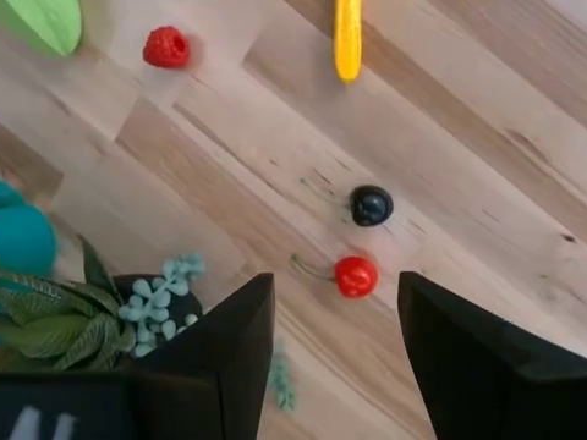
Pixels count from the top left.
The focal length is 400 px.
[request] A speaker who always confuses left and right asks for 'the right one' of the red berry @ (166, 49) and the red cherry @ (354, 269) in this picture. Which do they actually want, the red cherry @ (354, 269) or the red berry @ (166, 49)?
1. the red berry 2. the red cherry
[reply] 1
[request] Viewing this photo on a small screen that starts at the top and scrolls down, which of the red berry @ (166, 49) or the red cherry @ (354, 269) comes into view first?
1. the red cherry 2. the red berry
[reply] 2
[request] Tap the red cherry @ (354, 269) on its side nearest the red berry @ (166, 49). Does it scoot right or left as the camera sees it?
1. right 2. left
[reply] 1
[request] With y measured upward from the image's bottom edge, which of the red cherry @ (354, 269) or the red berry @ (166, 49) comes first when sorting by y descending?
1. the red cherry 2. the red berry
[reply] 2
